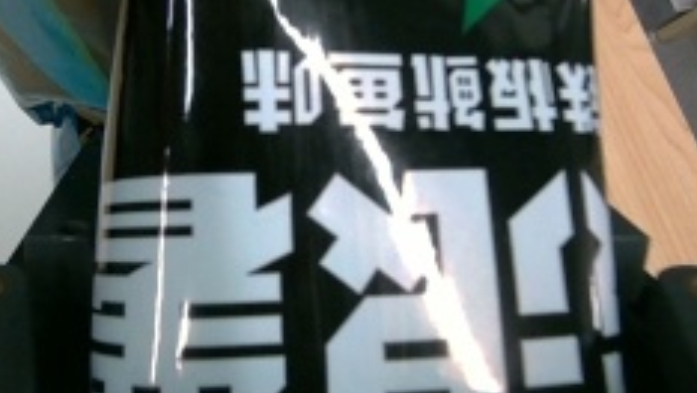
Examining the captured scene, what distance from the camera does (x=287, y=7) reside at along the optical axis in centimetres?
5.9

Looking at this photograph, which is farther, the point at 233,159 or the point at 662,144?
the point at 662,144

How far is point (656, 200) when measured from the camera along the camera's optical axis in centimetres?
41.0

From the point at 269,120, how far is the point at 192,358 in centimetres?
2.3

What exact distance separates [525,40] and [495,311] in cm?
2.7

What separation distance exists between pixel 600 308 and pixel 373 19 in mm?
36

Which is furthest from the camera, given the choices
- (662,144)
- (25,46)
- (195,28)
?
(662,144)

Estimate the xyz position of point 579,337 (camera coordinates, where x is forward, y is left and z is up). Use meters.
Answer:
(0.068, -0.022, -0.013)

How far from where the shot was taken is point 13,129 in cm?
24.9

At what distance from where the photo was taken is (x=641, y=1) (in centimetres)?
144.2

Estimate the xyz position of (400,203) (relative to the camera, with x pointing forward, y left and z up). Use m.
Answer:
(0.063, -0.005, -0.001)

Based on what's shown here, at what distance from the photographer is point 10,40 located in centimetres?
8.8

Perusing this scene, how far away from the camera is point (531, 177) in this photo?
0.07 metres

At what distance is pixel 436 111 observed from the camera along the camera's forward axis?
0.210 feet

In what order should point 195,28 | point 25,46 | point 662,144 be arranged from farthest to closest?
point 662,144, point 25,46, point 195,28

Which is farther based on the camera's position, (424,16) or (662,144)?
(662,144)

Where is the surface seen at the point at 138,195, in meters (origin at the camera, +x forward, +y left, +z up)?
(0.059, 0.020, 0.000)

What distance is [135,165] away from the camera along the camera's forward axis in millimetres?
59

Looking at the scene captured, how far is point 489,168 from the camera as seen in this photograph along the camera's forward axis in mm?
66

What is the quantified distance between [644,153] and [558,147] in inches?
15.06
